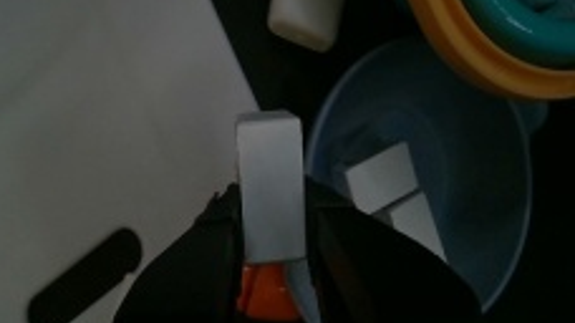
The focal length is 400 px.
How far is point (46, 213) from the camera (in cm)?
22.7
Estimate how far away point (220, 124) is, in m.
0.23
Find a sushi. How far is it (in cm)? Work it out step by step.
Position in the image: (268, 175)
Endpoints: (241, 189), (304, 185)
Size in the image = √((304 - 241)² + (189 - 185)²) = 63 px
Physical size ≈ 1.9 cm
Distance = focal length · physical size / size in the image = 400 · 1.9 / 63 = 12.1 cm
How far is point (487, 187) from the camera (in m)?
0.22
